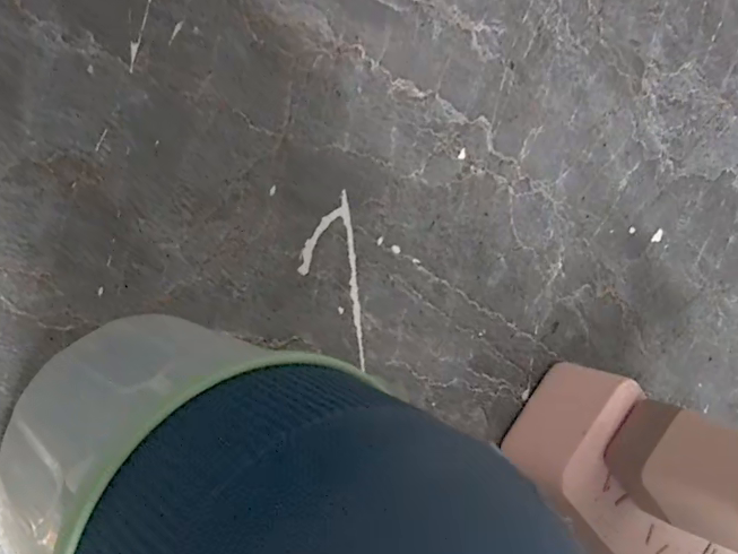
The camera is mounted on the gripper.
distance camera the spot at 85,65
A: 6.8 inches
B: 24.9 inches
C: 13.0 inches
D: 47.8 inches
A
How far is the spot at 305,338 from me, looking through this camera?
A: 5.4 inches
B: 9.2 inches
B
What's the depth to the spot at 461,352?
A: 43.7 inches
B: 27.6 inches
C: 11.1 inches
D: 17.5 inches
C
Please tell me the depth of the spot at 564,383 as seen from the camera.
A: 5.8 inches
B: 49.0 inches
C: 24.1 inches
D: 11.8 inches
D
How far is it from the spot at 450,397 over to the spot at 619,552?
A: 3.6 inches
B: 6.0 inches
A
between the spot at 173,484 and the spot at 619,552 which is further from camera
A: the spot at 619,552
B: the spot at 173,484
A
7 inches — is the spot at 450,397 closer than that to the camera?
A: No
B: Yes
A
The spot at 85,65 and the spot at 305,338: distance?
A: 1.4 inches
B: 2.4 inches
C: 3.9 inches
C
